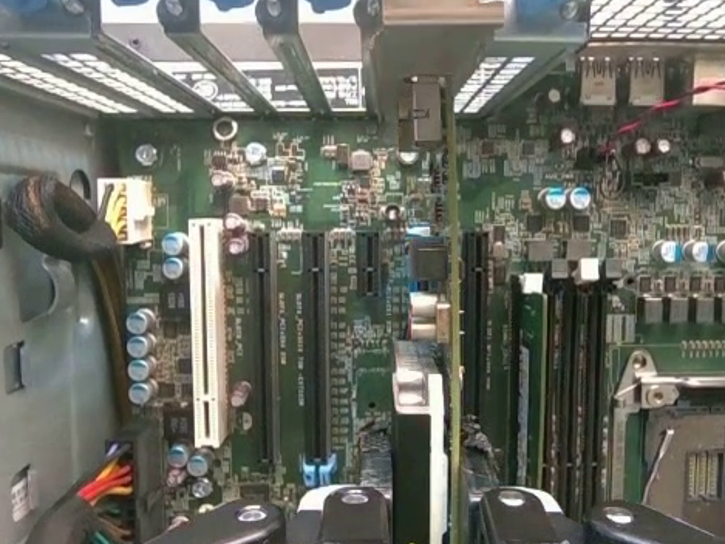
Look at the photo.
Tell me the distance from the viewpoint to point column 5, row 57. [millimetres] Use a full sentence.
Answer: From the lens, point column 5, row 57 is about 143 mm away.
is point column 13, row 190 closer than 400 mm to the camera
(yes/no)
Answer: yes
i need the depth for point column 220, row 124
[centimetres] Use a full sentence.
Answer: The camera is separated from point column 220, row 124 by 23.4 cm.
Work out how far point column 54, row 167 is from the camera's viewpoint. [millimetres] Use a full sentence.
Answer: The range from the camera to point column 54, row 167 is 204 mm.
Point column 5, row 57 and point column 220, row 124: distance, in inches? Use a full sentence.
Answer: Point column 220, row 124 lies at a distance from point column 5, row 57 of about 3.8 in.
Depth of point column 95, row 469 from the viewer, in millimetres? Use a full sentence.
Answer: Point column 95, row 469 appears at a camera distance of 213 mm.
